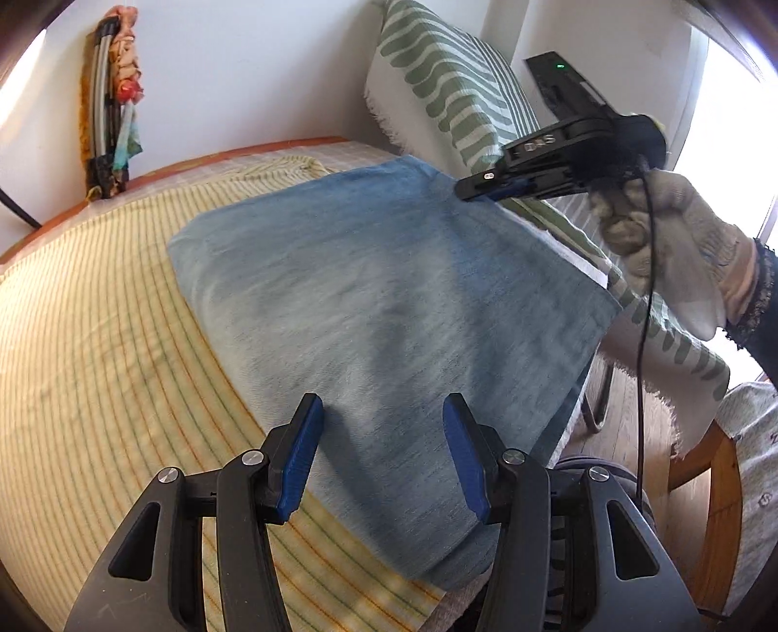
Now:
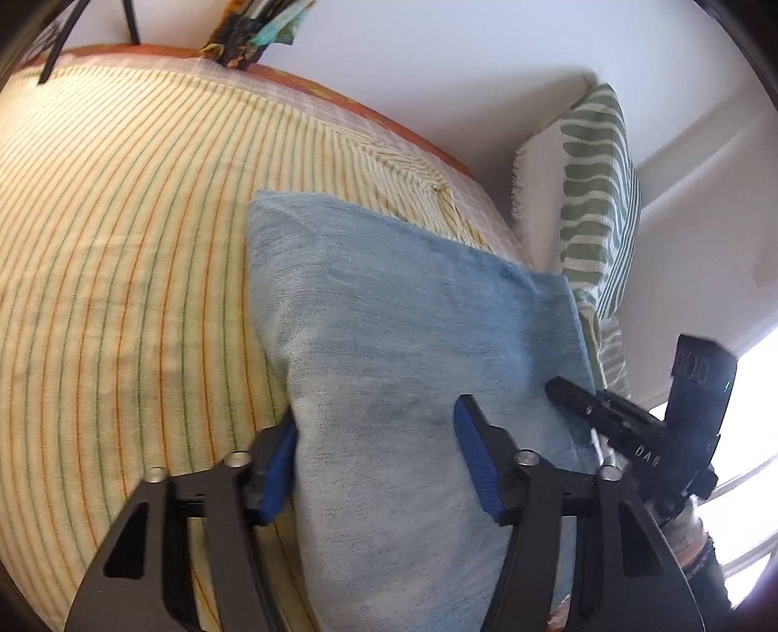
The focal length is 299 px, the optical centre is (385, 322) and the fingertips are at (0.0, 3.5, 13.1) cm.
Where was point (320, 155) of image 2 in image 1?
[202, 204]
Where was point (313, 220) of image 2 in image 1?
[197, 231]
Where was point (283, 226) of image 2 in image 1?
[183, 246]
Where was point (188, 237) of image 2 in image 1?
[143, 295]
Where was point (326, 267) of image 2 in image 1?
[212, 250]
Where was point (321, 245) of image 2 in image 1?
[204, 242]
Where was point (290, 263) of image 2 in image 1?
[193, 260]
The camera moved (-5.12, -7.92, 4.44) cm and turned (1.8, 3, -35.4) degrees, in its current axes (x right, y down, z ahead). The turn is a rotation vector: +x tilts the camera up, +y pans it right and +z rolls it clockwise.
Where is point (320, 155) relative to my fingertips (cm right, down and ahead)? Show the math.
Match in image 1: (202, 204)
Lens distortion: too large to triangulate
Depth by eye ≈ 22.4 cm
Right of the camera ≈ -5.6 cm
Down from the camera ≈ -14.3 cm
Offset = (right, down, depth) - fingertips = (-5.6, -14.3, 22.4) - (0.0, 3.5, 13.1) = (-5.6, -17.8, 9.3) cm
Is that point where the fingertips would close? no
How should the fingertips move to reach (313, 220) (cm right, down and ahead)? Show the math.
Match in image 1: (197, 231)
Lens distortion: too large to triangulate
Depth by eye ≈ 12.7 cm
Right of the camera ≈ -3.2 cm
Down from the camera ≈ -4.6 cm
Offset = (right, down, depth) - fingertips = (-3.2, -4.6, 12.7) - (0.0, 3.5, 13.1) = (-3.2, -8.1, -0.4) cm
Is that point where the fingertips would close? no
